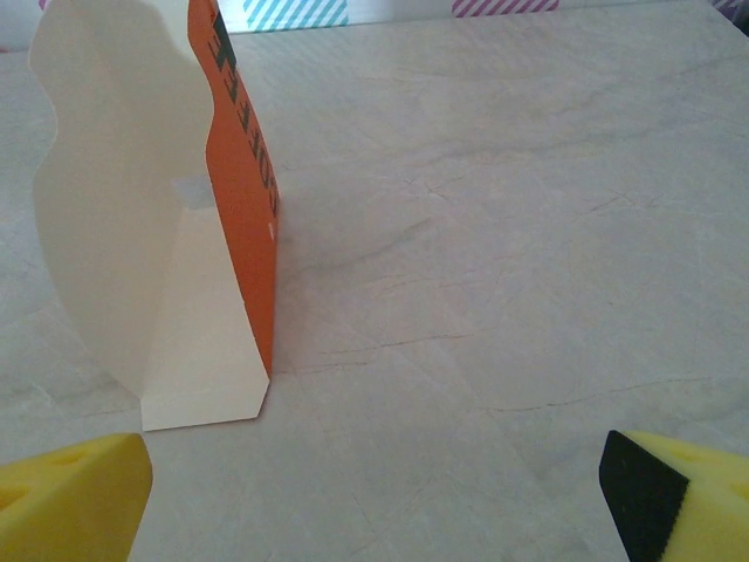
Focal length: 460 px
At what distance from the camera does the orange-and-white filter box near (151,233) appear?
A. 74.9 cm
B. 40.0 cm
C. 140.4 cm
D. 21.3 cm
D.
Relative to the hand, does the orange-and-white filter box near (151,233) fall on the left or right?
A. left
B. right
A.
